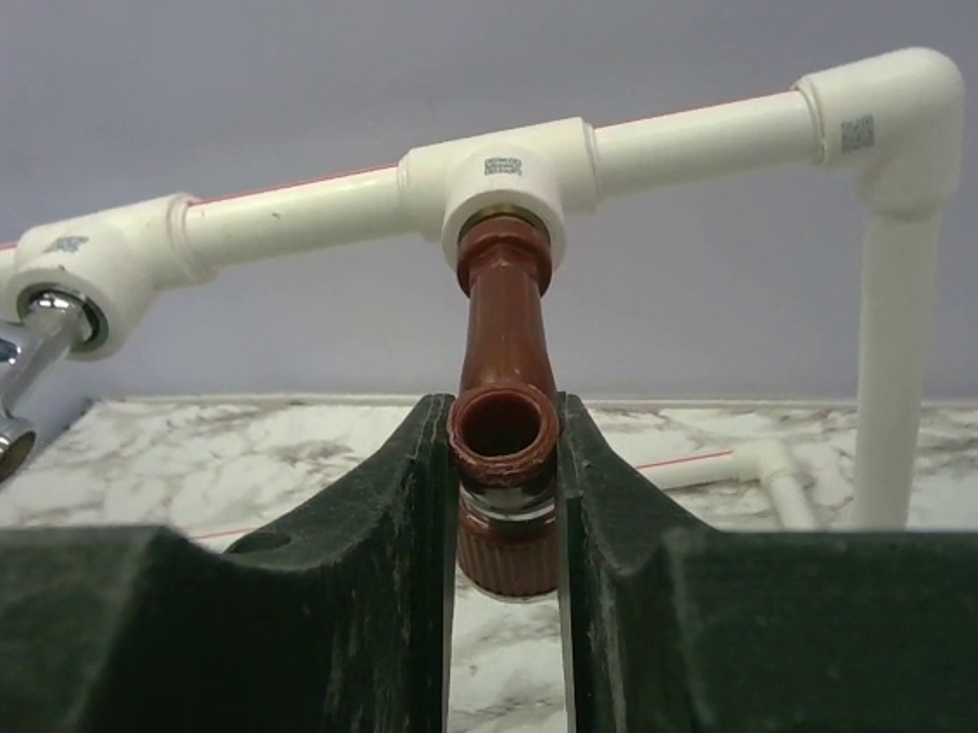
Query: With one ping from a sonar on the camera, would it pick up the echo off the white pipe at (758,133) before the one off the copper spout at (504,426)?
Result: no
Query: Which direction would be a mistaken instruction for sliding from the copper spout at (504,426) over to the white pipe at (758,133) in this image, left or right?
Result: left
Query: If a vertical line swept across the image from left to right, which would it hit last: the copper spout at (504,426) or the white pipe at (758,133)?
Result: the white pipe
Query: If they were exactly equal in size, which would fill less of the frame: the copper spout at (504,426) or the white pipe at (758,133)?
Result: the white pipe
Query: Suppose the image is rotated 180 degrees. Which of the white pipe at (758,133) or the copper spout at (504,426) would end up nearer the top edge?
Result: the copper spout
